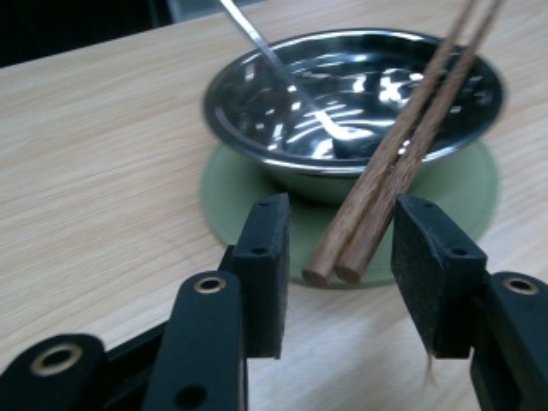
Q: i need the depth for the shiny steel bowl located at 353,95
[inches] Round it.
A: The camera is separated from the shiny steel bowl located at 353,95 by 9 inches.
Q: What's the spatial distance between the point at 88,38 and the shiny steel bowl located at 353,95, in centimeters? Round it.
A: The actual distance between the point at 88,38 and the shiny steel bowl located at 353,95 is close to 174 centimeters.
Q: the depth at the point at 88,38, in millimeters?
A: Measured from the camera, the point at 88,38 is 1613 millimeters away.
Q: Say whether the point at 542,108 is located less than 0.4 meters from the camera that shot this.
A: Yes
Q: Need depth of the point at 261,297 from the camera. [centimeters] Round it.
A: The point at 261,297 has a depth from the camera of 8 centimeters.
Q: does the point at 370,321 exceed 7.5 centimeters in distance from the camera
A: Yes
